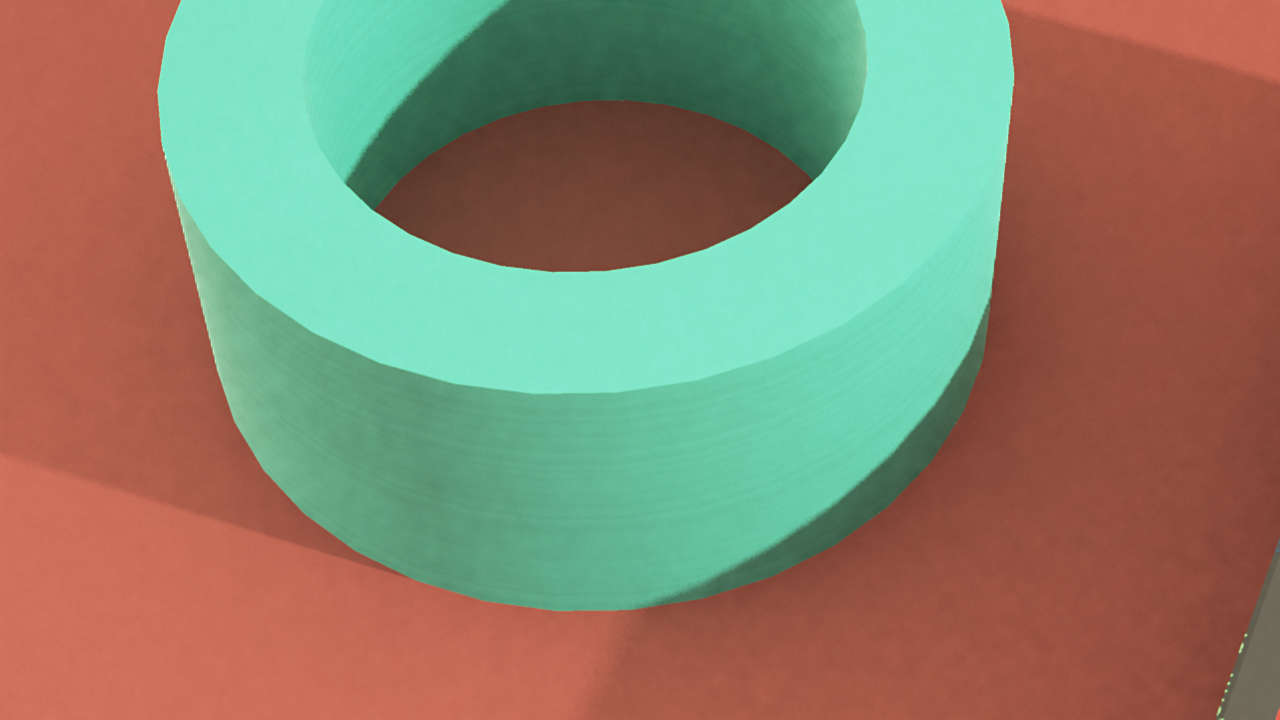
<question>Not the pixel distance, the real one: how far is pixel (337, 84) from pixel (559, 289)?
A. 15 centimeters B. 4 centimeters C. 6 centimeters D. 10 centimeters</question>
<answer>C</answer>
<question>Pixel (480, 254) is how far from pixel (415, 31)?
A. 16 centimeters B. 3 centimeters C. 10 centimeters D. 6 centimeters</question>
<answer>B</answer>
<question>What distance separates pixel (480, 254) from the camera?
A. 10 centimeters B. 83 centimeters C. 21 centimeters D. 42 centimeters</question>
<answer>D</answer>
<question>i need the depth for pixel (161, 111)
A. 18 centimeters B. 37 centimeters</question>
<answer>B</answer>
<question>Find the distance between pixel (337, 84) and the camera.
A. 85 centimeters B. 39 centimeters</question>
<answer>B</answer>
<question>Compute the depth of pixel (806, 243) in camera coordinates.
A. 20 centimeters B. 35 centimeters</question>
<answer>B</answer>
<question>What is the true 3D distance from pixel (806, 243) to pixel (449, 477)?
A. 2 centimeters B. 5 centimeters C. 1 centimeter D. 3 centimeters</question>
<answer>B</answer>
